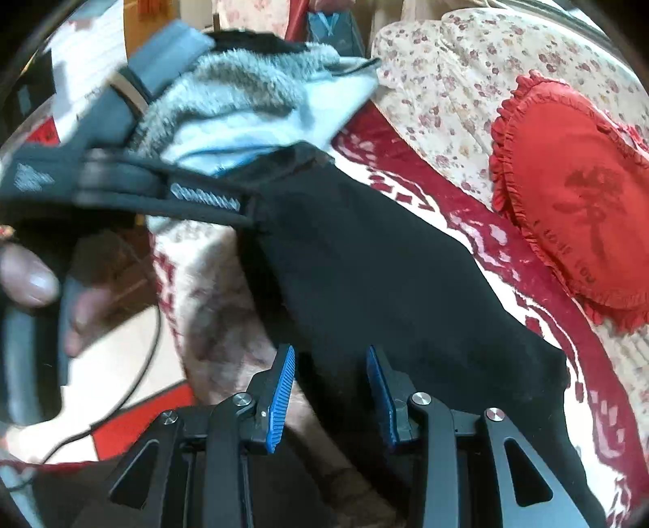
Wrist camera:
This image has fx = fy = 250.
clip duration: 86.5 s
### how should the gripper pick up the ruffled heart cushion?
gently, pinching a ruffled edge

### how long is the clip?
The clip is 86.5 s long.

### How far into the scene is the point at pixel (385, 276), counting from the camera?
The camera sees the point at pixel (385, 276) at a depth of 15.1 centimetres.

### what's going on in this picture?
A gripper with blue-tipped jaws is over a black cloth lying on patterned bedding, with a red heart-shaped cushion and a pile of blue fabric nearby.

### Checking: how far is the surface at (417, 318) from my camera right now?
In camera coordinates, the surface at (417, 318) has a depth of 13.6 centimetres.

### How far would I have to move to get from the surface at (296, 461) to the point at pixel (385, 276) in a straight line?
The distance from the surface at (296, 461) to the point at pixel (385, 276) is 12.8 centimetres.

### How much farther than the surface at (329, 89) is the surface at (153, 320) from the camera?
With the surface at (329, 89) set to zero depth, the surface at (153, 320) sits at 32.7 centimetres.

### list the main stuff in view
black cloth, red cushion, blue fabric, patterned bedding, gripper jaws, another black device, fingers

